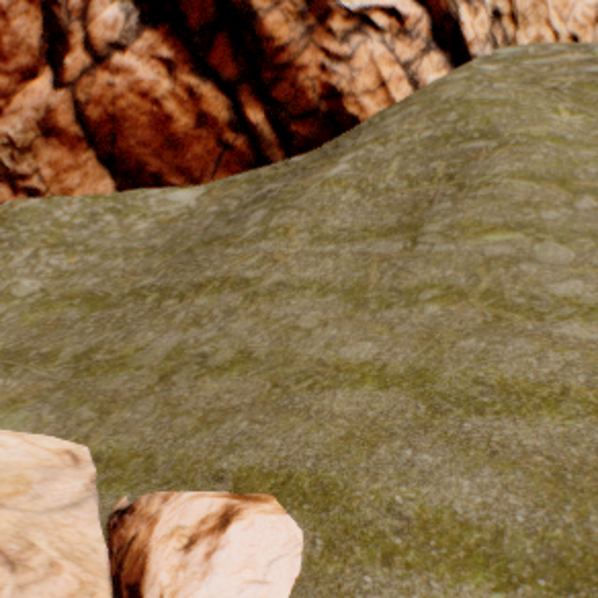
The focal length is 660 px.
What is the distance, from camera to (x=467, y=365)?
10598 millimetres

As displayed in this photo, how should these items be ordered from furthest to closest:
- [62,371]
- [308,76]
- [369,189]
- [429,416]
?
[308,76] → [369,189] → [62,371] → [429,416]

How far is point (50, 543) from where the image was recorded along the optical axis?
8.62m

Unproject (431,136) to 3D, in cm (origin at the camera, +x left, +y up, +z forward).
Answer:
(-442, 518, 2271)

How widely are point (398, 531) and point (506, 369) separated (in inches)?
152

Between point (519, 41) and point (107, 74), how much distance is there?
18893 millimetres

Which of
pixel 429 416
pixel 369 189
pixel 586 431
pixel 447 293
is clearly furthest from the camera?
pixel 369 189

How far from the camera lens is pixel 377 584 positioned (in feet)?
22.1

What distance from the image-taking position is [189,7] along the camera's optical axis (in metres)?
27.8

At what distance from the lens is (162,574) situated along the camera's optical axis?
712cm

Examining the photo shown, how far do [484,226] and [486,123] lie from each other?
788 cm

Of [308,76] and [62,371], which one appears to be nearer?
[62,371]

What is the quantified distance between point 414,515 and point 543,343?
4.48 m

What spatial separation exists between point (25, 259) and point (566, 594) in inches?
893

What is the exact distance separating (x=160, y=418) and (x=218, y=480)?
2725 mm

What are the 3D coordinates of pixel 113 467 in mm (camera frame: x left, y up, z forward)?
(3127, -2910, 10888)

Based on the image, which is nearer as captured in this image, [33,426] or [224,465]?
[224,465]

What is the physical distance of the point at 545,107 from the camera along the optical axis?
75.4 ft

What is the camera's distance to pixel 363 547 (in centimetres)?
727

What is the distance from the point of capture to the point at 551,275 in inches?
514

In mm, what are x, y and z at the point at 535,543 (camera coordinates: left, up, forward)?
(-2649, -2741, 6885)

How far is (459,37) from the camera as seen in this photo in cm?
2970

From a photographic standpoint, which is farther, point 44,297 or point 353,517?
point 44,297
